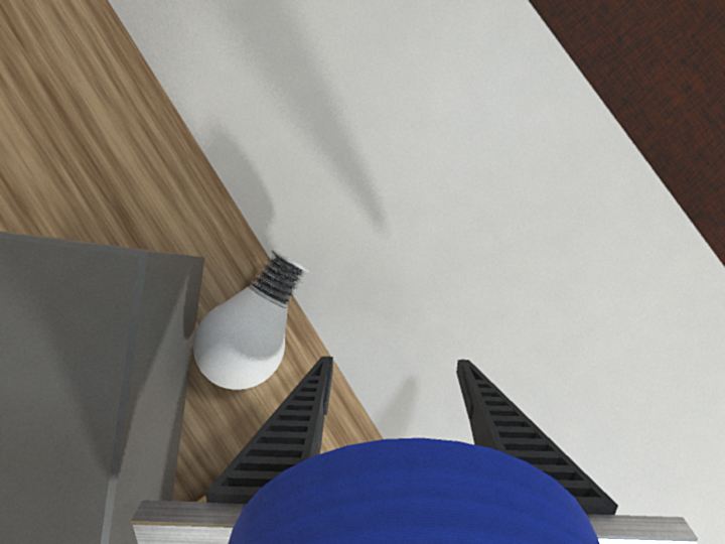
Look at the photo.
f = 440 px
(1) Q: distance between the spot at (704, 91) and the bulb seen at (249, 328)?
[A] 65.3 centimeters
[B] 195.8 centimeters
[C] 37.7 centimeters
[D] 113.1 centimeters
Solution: D
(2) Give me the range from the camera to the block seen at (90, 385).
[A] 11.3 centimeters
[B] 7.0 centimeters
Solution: A
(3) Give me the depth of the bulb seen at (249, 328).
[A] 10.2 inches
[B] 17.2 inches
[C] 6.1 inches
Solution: C
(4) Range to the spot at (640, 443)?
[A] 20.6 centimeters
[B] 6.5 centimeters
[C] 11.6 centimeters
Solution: A
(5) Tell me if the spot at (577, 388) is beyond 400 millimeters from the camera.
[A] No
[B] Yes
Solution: A
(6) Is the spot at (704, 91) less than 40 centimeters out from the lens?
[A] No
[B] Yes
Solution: A
